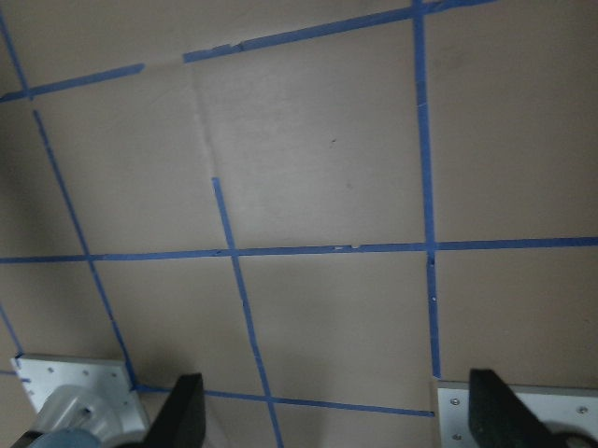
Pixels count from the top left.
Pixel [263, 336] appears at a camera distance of 608 mm.
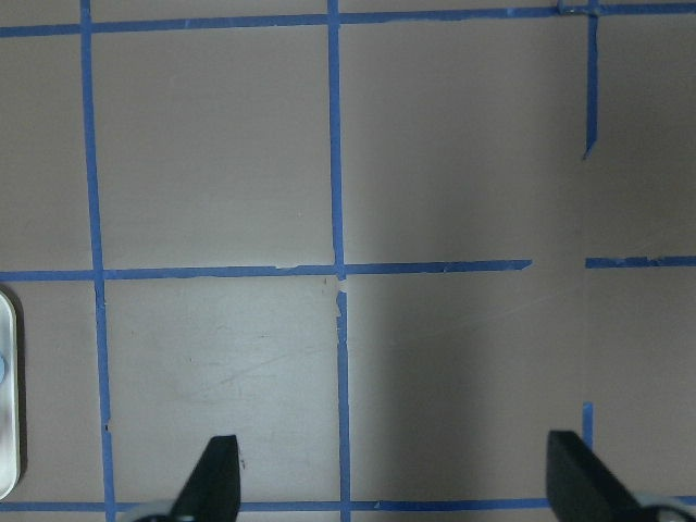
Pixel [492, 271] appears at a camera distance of 487 mm.
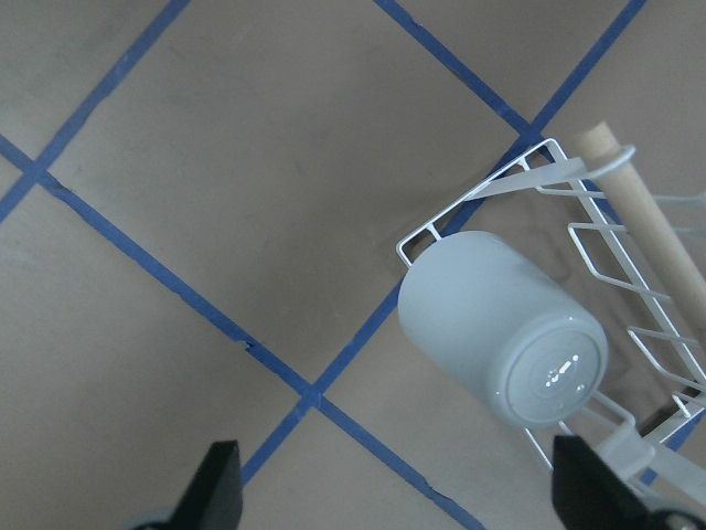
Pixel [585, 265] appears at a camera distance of 364 mm.
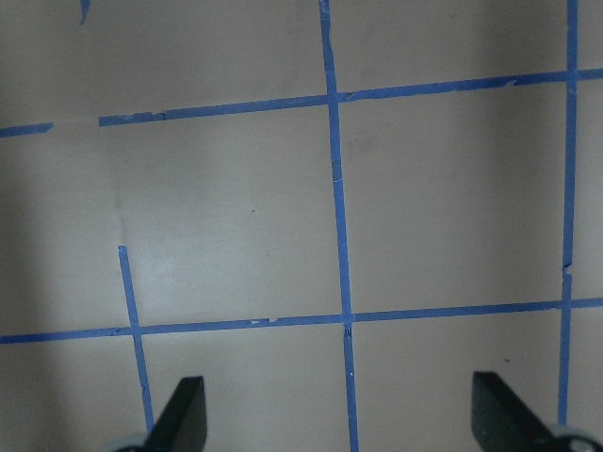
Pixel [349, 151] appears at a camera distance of 456 mm.
